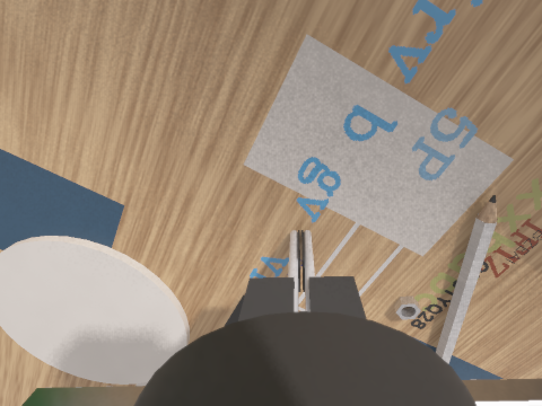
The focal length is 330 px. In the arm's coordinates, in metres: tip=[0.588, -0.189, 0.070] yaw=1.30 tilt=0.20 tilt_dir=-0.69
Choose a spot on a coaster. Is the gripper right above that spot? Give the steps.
Coaster: pixel (85, 309)
Going straight down, the gripper lands at: (301, 241)
Error right in the picture ≈ -0.110 m
Error up in the picture ≈ -0.043 m
Picture right, in the arm's axes = (cos(yaw), sin(yaw)) = (cos(1.30), sin(1.30)) = (0.267, 0.964)
Picture up, in the arm's axes = (-sin(yaw), cos(yaw)) = (-0.964, 0.267)
Move = error right · picture right + error up · picture up = -0.110 · (0.267, 0.964) + (-0.043) · (-0.964, 0.267) = (0.012, -0.118) m
Target = tip + move = (0.588, -0.189) + (0.012, -0.118) = (0.600, -0.307) m
Length of the move = √(0.012² + (-0.118)²) = 0.119 m
Lined up (within 0.02 m)? 0.119 ≥ 0.02, so no
